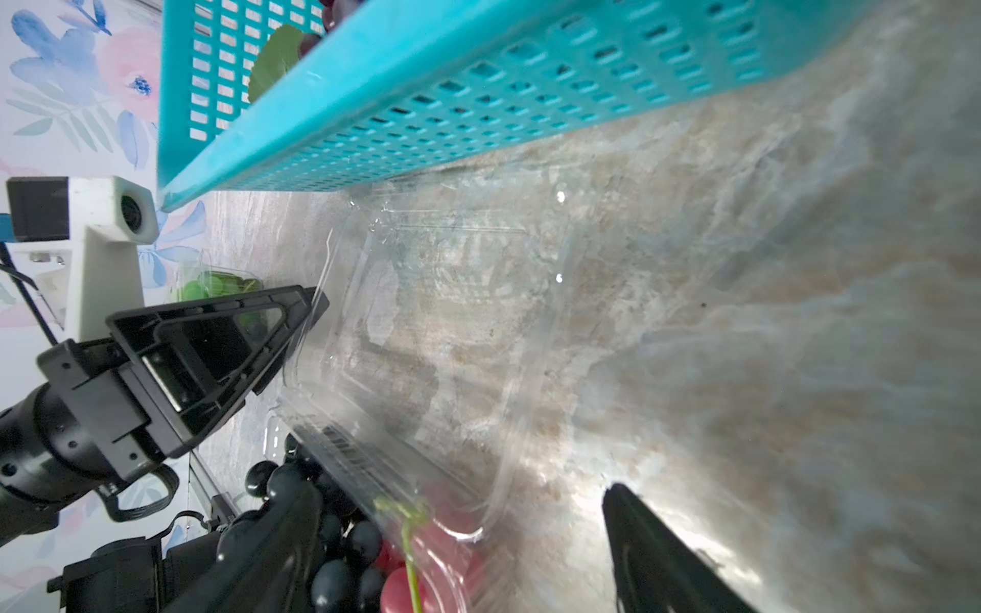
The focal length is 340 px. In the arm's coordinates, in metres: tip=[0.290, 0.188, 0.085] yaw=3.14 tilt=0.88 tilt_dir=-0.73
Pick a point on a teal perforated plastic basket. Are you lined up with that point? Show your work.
Teal perforated plastic basket: at (383, 94)
Spot straight below the gripper: (593, 440)
Error right in the picture ~ 0.002 m
Error up in the picture ~ 0.093 m
Picture right, in the arm's axes = (cos(yaw), sin(yaw)) = (cos(3.14), sin(3.14)) = (-1.000, 0.002)
Picture up, in the arm's axes = (-sin(yaw), cos(yaw)) = (-0.002, -1.000)
Move = error right * picture right + error up * picture up = 0.002 * (-1.000, 0.002) + 0.093 * (-0.002, -1.000) = (-0.002, -0.093) m
Goal = tip + move = (0.290, 0.188) + (-0.002, -0.093) = (0.288, 0.095) m
Distance to move = sqrt((-0.002)**2 + (-0.093)**2) = 0.093 m
Lined up (within 0.02 m)? 0.093 >= 0.02, so no
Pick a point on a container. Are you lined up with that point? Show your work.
Container: at (414, 373)
Spot straight below the gripper: (593, 440)
Error right in the picture ~ -0.122 m
Error up in the picture ~ 0.018 m
Picture right, in the arm's axes = (cos(yaw), sin(yaw)) = (cos(3.14), sin(3.14)) = (-1.000, 0.002)
Picture up, in the arm's axes = (-sin(yaw), cos(yaw)) = (-0.002, -1.000)
Move = error right * picture right + error up * picture up = -0.122 * (-1.000, 0.002) + 0.018 * (-0.002, -1.000) = (0.122, -0.018) m
Goal = tip + move = (0.290, 0.188) + (0.122, -0.018) = (0.412, 0.170) m
Distance to move = sqrt(0.122**2 + (-0.018)**2) = 0.123 m
Lined up (within 0.02 m)? 0.123 >= 0.02, so no
